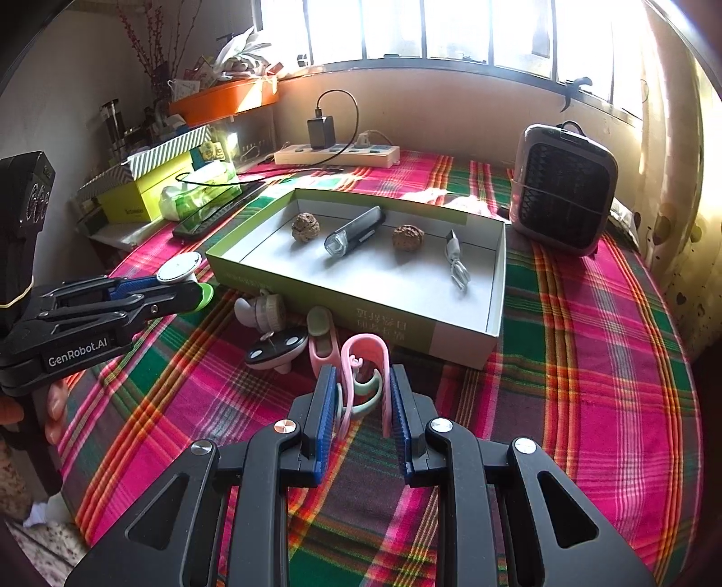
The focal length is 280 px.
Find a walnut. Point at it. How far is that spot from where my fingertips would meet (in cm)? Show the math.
Where the fingertips would meet: pixel (361, 379), depth ≈ 12.9 cm
Walnut: pixel (407, 237), depth ≈ 24.3 cm
Ahead = object depth − fingertip depth = 24.3 − 12.9 = 11.4 cm
Right of the fingertips ≈ 4.2 cm
Down from the fingertips ≈ -9.5 cm
Straight-line distance = √(ahead² + right² + down²) = √(11.4² + 4.2² + (-9.5)²) = 15.4 cm
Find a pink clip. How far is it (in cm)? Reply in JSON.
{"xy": [367, 347], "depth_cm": 12.7}
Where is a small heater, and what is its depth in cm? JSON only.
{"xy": [565, 174], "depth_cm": 19.8}
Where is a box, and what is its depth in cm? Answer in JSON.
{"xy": [400, 296], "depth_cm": 21.9}
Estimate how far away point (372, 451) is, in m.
0.14
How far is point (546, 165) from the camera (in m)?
0.21
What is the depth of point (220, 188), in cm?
39.6
